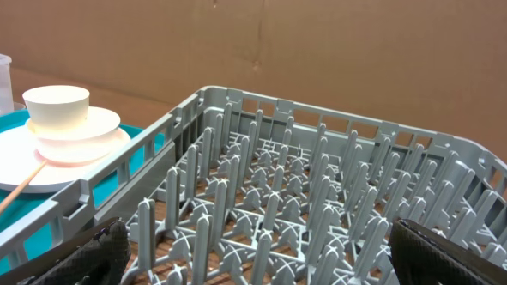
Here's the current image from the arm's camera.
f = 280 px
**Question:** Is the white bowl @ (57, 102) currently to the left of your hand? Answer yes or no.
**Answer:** yes

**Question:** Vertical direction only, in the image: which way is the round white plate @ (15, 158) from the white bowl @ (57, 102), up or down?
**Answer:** down

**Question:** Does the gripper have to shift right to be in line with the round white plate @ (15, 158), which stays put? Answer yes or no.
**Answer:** no

